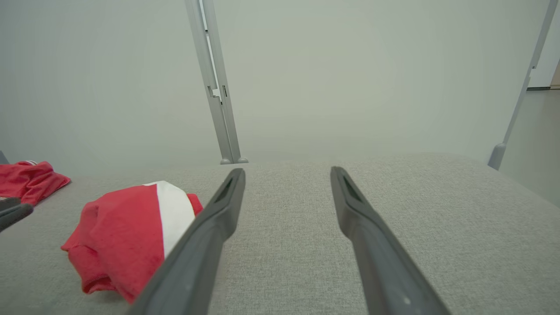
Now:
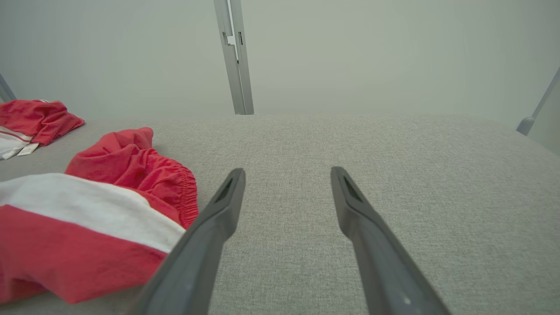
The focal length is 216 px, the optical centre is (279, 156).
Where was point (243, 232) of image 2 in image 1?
[223, 302]
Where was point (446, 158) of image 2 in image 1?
[418, 202]
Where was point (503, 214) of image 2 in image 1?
[474, 260]
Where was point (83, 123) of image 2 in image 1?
[69, 182]
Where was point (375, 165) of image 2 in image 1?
hidden
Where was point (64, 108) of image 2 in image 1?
[50, 169]
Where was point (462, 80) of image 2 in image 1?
[432, 116]
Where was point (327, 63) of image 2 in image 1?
[306, 108]
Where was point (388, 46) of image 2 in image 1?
[360, 90]
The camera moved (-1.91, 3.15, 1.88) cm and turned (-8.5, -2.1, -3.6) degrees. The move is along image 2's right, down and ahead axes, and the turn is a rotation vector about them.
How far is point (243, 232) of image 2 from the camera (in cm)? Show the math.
Same point in image 1: (223, 302)
Lens distortion: small
Without the rotation = (223, 302) rotated by (8.5, 2.1, 3.6) degrees = (228, 255)
Disparity in y = 255 - 232 = 23 px
Pixels from centre = 255 - 156 = 99 px
Depth = (focal length * move down - pixels from centre * move ahead) / disparity = (216 * 3.15 - 99 * 1.88) / 23 = (680.4 - 186.12) / 23 = 494.28 / 23 = 21.5 cm
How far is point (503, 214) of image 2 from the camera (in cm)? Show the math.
Same point in image 1: (474, 260)
Lens distortion: too large to triangulate
Estimated depth ~ 21.0 cm
